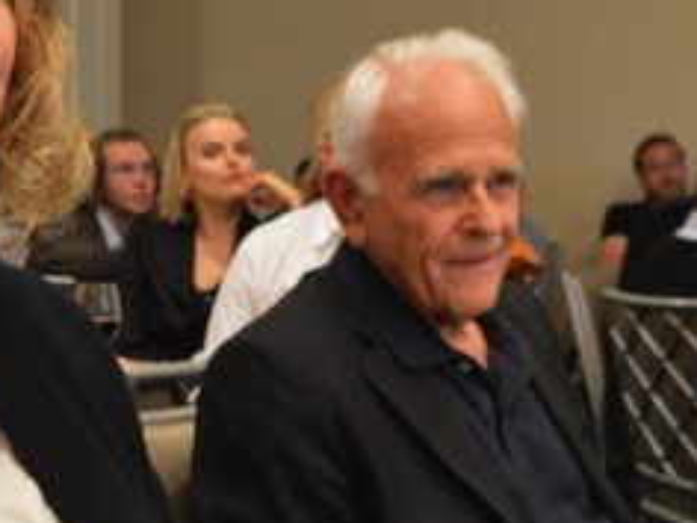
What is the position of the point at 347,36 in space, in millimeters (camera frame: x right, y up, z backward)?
(-7, 1237, -7732)

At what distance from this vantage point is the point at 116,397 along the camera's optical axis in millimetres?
1406

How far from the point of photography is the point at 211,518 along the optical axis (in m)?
1.57

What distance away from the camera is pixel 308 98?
25.9 feet

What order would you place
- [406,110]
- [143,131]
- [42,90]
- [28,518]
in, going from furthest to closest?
[143,131], [406,110], [42,90], [28,518]

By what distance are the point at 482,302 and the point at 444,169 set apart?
0.18 m

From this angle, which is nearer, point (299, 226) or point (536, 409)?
point (536, 409)

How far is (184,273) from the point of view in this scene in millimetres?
4684

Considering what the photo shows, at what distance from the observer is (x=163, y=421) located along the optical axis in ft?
5.59

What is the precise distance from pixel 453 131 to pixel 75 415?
73 centimetres

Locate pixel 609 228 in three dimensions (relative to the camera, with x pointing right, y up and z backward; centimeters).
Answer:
(126, 16, -673)

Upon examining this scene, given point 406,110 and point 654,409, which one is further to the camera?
point 654,409

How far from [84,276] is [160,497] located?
3.26m

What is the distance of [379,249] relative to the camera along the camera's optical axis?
1.85 meters

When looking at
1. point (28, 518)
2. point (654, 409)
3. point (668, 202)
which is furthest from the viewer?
point (668, 202)

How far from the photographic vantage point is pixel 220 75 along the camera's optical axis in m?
8.19

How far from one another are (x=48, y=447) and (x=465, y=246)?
711 mm

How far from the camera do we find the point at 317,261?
3304 mm

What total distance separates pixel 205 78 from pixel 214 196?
11.7 ft

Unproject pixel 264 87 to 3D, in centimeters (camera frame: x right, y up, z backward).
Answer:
(-48, 99, -804)

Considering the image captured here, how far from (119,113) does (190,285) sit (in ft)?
11.8

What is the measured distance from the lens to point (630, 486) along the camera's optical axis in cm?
408
